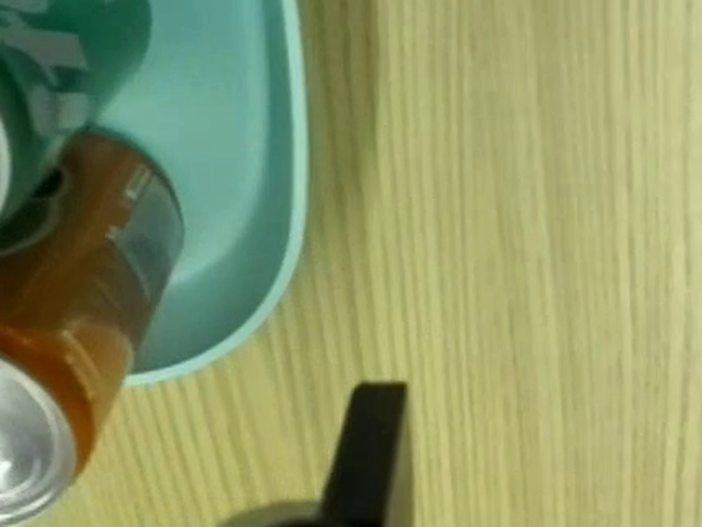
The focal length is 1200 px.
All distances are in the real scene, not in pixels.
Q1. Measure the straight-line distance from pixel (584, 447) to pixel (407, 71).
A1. Straight line: 13.7 cm.

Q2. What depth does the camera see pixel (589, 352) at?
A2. Depth: 36.5 cm.

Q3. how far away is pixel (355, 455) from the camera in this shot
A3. It's about 13.7 cm away.

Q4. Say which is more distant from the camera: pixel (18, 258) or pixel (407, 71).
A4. That's pixel (407, 71).

